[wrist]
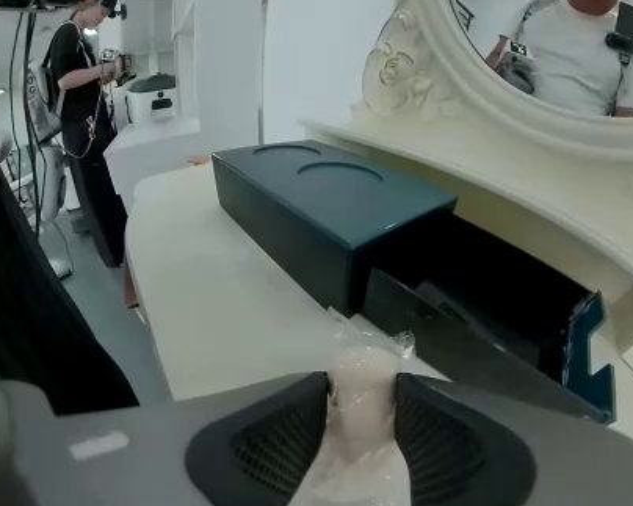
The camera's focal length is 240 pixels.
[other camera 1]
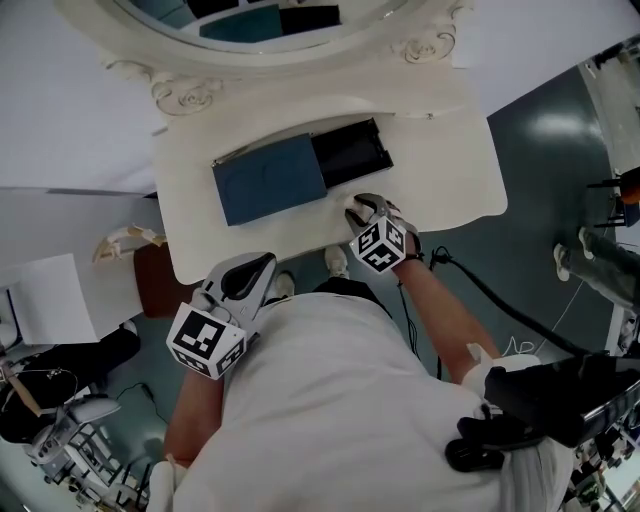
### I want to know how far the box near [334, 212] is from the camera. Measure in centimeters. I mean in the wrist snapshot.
15.8

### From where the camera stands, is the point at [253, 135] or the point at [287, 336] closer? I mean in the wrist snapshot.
point at [287, 336]

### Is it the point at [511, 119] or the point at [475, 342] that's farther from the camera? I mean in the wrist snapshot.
point at [511, 119]

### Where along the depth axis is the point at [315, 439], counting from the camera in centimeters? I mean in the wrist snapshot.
9.1

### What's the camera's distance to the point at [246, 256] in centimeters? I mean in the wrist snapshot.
23.2

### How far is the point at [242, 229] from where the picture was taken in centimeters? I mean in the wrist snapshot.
26.9

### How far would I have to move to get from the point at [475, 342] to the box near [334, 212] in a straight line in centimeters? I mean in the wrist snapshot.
11.7

